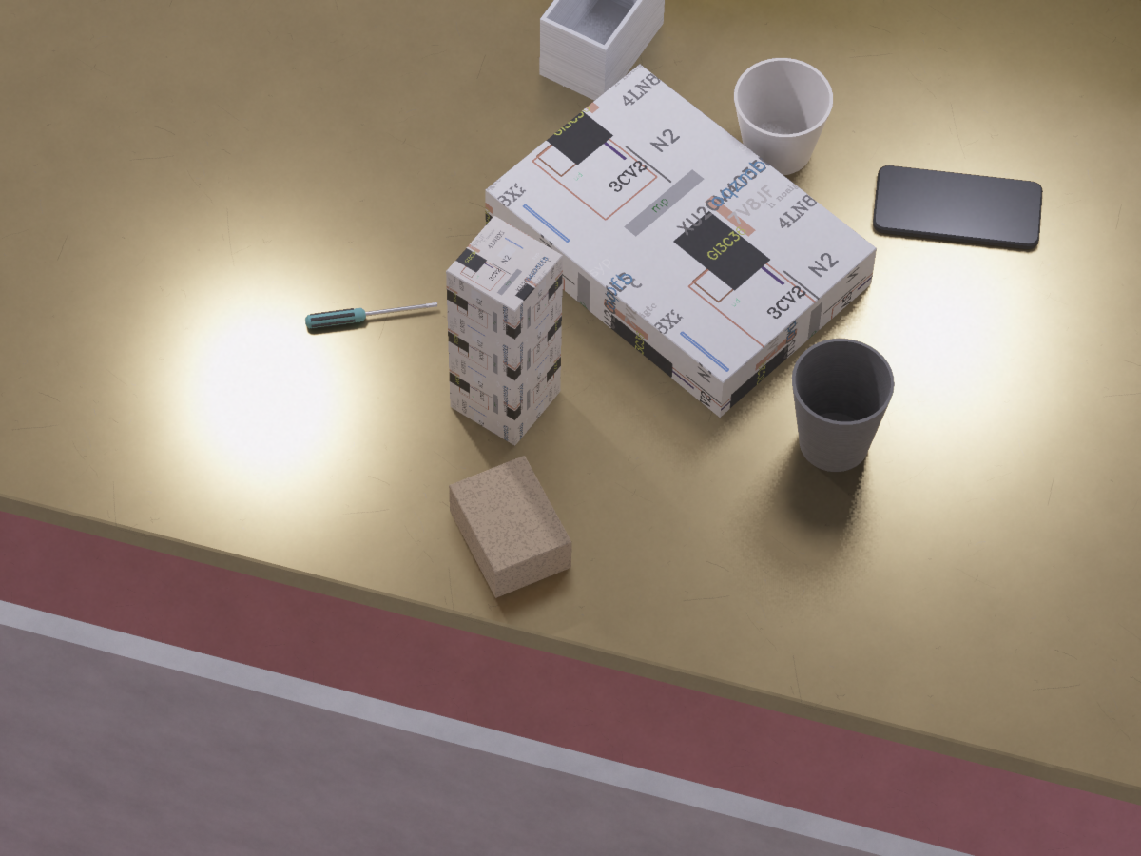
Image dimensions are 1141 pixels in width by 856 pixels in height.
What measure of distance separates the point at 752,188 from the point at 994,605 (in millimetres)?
442

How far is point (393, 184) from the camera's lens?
3188 millimetres

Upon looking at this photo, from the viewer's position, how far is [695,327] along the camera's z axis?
3041mm

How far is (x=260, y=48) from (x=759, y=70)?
1.551 ft

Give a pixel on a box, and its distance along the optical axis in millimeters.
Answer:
(684, 239), 3090 millimeters

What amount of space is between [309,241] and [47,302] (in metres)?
0.241

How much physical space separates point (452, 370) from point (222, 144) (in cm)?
36.4

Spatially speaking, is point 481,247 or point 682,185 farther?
point 682,185

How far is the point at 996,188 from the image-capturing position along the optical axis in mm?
3184

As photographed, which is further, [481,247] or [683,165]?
[683,165]

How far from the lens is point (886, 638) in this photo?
115.99 inches

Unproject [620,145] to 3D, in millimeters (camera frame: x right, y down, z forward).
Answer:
(45, -254, 3143)

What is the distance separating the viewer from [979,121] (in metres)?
3.235

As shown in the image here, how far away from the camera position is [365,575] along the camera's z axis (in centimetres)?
297.2

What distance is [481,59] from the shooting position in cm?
326.5

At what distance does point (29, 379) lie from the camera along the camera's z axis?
10.079ft

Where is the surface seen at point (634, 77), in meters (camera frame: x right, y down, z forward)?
(0.059, -0.320, 3.184)
